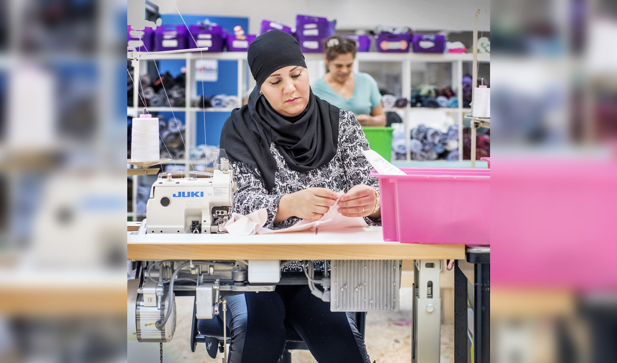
closest to lens, the white thread spool @ (145,139) or the pink plastic crate @ (436,205)	The pink plastic crate.
distance from the black hijab @ (276,128) to the white thread spool @ (145,139)	0.4 meters.
depth of the black hijab @ (276,128)	2.6 meters.
distance camera to the printed paper tag	2.2 meters.
